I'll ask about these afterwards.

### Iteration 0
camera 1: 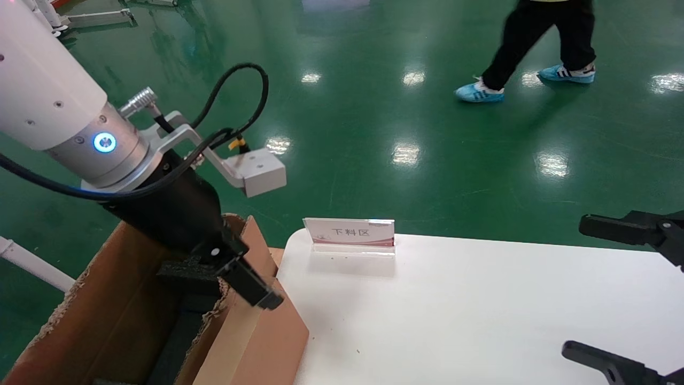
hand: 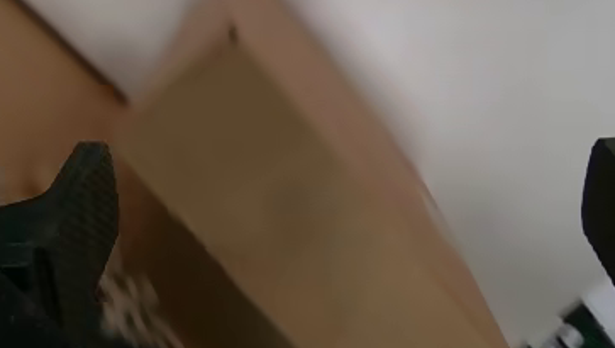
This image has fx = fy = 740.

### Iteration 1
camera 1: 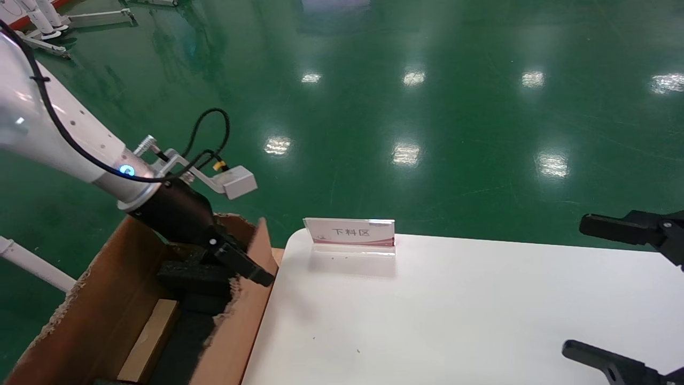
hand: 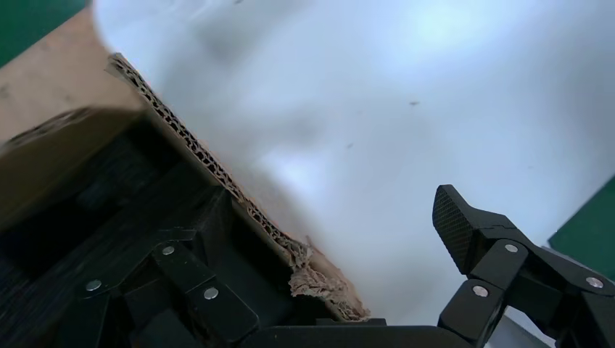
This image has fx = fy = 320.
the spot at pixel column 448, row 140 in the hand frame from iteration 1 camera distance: 36.9 cm
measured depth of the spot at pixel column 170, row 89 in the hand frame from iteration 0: 21.1 cm
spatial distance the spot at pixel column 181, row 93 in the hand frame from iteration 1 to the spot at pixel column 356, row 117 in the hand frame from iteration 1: 17.0 cm
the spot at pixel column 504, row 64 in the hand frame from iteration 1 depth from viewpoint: 36.0 cm
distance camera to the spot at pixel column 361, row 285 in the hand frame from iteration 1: 40.0 cm
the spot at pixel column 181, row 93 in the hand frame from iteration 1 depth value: 27.7 cm
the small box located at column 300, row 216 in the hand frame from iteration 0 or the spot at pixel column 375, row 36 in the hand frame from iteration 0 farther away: the spot at pixel column 375, row 36 in the hand frame from iteration 0
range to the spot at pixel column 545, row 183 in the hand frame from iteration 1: 44.0 cm
